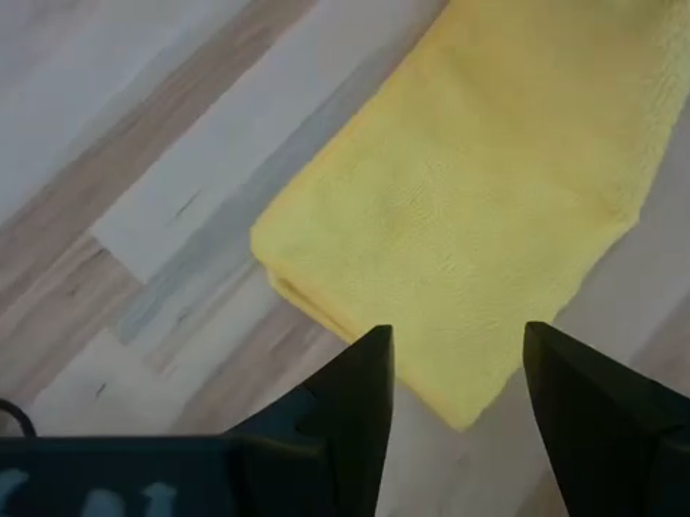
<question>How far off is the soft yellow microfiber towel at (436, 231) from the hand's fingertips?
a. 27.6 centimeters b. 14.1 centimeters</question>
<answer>b.</answer>
